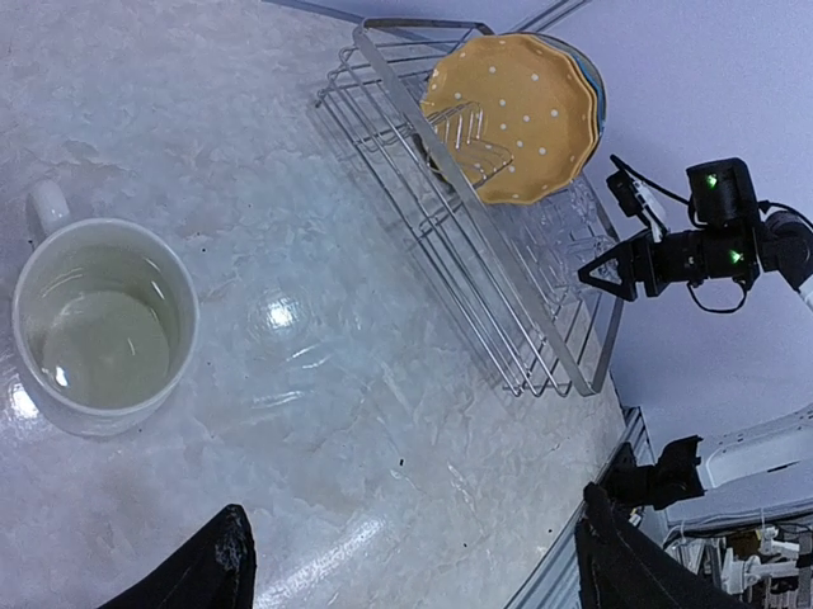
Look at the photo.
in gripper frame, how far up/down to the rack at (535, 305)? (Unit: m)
Down: 0.072 metres.
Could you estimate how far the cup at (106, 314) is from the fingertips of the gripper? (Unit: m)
0.229 metres.
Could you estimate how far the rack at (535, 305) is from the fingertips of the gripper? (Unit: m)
0.293 metres.
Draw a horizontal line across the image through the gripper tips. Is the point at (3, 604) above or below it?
Below.
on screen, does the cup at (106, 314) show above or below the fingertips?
Above.
